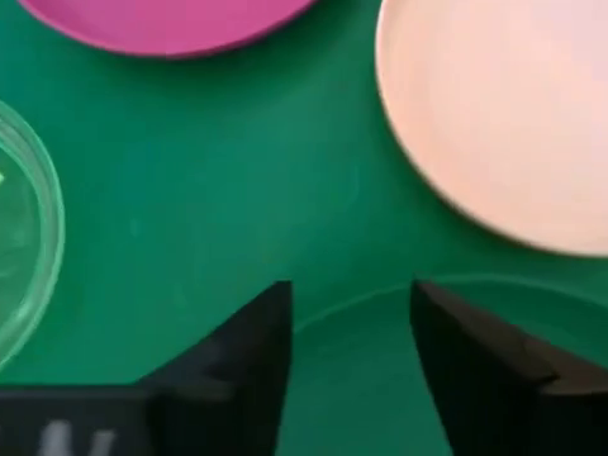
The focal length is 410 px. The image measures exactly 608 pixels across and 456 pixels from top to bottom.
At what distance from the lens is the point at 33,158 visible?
0.655 feet

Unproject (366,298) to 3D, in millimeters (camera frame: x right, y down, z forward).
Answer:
(28, 32, 184)

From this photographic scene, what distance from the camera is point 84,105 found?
20.3cm

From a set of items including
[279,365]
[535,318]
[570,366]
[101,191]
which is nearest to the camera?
[570,366]

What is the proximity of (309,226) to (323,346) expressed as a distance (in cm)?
5.4

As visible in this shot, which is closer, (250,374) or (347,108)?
(250,374)

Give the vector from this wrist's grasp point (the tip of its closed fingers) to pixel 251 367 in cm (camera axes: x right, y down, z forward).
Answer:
(-2.1, 0.2, -4.3)

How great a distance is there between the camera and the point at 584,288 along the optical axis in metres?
0.179

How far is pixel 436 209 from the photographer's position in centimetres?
18.8

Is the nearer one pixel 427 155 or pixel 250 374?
pixel 250 374

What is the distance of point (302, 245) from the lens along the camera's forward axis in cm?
18.9

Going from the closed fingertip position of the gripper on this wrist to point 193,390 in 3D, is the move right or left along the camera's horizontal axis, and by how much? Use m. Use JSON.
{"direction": "left", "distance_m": 0.024}

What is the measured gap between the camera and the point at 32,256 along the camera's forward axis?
193 mm

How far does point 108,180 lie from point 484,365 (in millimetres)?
184

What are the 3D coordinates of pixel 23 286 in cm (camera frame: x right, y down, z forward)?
(-13.1, 2.7, 19.1)

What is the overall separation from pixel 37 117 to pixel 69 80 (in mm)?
24

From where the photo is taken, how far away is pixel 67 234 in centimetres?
19.4

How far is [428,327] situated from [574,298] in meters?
0.120

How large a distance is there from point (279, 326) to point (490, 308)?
0.403 feet

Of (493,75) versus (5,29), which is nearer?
(493,75)

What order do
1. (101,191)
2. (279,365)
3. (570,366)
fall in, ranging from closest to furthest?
(570,366)
(279,365)
(101,191)

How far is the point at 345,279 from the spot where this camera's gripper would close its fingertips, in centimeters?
7.7

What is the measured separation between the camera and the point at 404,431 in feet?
0.578

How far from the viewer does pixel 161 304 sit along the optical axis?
188 mm

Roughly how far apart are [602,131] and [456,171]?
2.86 inches

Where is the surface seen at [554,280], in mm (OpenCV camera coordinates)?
(112, 24, 181)

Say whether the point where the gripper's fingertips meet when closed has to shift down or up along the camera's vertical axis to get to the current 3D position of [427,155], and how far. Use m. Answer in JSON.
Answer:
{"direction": "up", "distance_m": 0.051}
